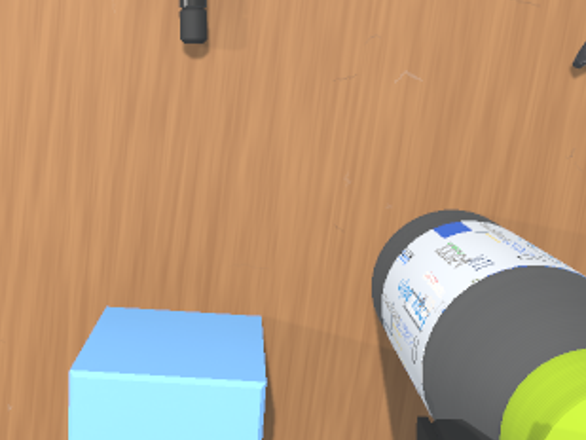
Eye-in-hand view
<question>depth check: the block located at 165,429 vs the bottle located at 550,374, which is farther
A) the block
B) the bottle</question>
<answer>A</answer>
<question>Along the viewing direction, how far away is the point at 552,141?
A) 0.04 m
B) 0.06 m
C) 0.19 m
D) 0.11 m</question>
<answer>C</answer>
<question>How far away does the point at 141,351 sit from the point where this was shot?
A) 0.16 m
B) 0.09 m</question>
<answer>A</answer>
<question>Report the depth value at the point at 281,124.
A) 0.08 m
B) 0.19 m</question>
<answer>B</answer>
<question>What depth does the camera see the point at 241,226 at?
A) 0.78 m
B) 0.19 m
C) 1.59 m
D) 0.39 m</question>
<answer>B</answer>
